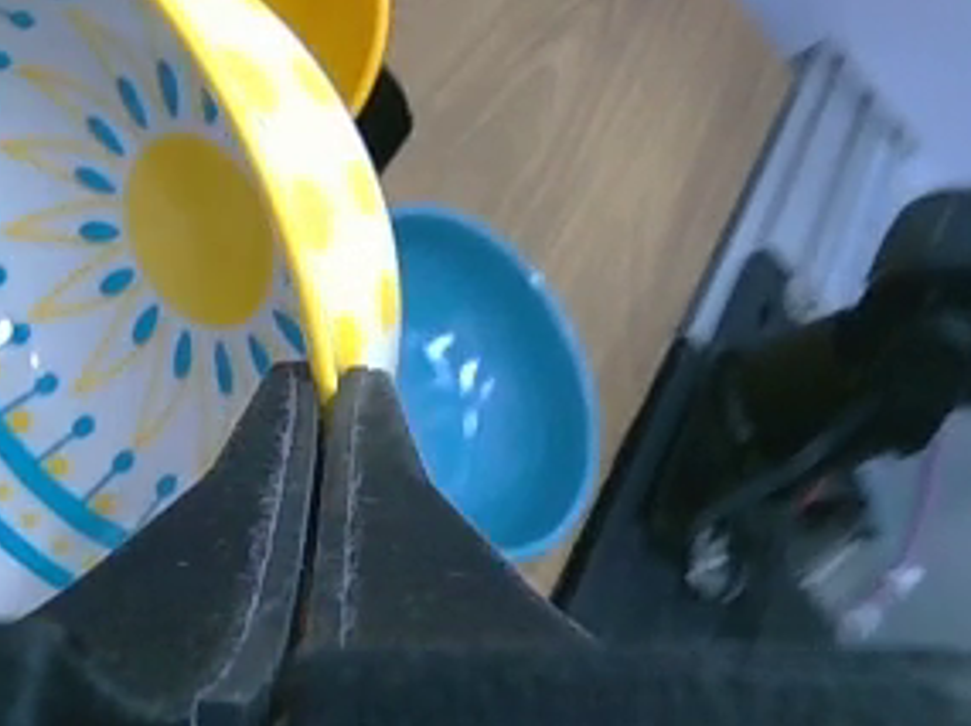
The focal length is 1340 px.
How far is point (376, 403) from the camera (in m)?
0.13
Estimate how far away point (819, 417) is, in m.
0.53
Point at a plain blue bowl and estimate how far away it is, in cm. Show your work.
Pixel: (492, 366)
Opposite edges: (428, 209), (554, 544)
Apparent span = sqrt((554 - 428)^2 + (544 - 209)^2) = 358 px
Real span: about 11.4 cm
Distance from the camera = focal length * real span / apparent span = 1340 * 11.4 / 358 = 42.7 cm
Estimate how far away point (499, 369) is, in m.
0.46
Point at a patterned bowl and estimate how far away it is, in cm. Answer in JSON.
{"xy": [45, 189], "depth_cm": 21.1}
